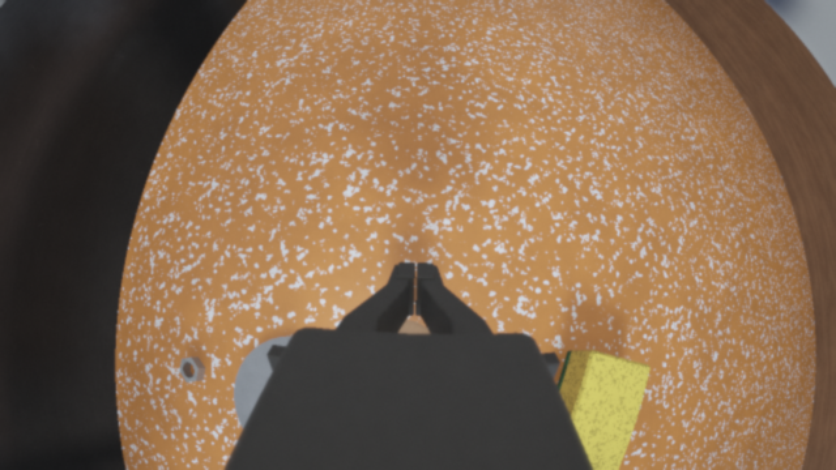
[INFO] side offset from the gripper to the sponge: right: 4.9 inches
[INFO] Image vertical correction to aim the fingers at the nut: down
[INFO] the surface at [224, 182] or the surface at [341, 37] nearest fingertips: the surface at [224, 182]
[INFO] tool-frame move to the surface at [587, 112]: right: 7.4 inches, up: 4.2 inches, forward: 7.0 inches
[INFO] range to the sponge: 5.9 inches
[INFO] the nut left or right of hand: left
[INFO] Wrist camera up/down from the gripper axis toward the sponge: down
